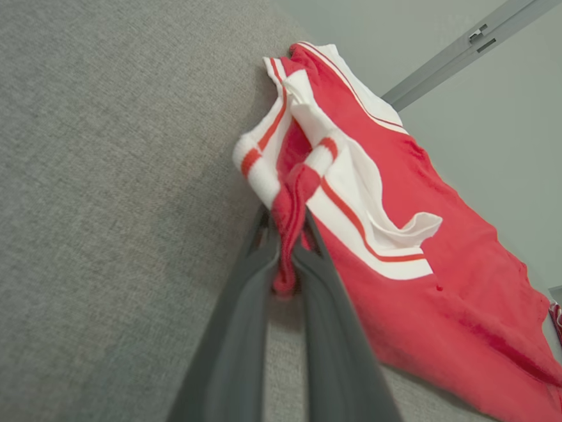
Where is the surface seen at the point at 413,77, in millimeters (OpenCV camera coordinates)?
(268, -270, 620)

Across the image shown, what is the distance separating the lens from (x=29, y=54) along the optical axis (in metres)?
0.11

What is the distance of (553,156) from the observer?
28.01 inches

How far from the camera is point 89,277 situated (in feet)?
0.32

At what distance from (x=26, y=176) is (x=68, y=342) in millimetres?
53

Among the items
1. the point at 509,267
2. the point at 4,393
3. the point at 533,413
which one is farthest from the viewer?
the point at 509,267

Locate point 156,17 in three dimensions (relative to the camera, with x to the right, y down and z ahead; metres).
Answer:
(-0.066, -0.104, 0.158)

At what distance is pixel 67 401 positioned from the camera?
0.08 meters

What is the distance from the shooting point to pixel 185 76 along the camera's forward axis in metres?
0.15

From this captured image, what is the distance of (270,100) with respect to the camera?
19.3 cm

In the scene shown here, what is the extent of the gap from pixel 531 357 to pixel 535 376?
0.100 ft

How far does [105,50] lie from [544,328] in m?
0.53

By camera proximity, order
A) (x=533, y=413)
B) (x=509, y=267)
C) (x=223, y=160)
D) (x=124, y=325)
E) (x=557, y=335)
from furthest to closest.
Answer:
(x=557, y=335)
(x=509, y=267)
(x=533, y=413)
(x=223, y=160)
(x=124, y=325)

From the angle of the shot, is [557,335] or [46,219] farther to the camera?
[557,335]

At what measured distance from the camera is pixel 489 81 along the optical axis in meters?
0.61

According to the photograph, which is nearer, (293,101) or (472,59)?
(293,101)

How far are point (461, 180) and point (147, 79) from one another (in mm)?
849

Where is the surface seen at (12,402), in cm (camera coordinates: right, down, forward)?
(-6.9, 4.9, 7.7)

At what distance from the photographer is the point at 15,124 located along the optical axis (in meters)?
0.10

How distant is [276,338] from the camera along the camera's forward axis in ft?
0.43

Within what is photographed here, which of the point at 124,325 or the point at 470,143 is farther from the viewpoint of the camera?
the point at 470,143

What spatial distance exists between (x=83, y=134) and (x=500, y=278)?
0.37 m
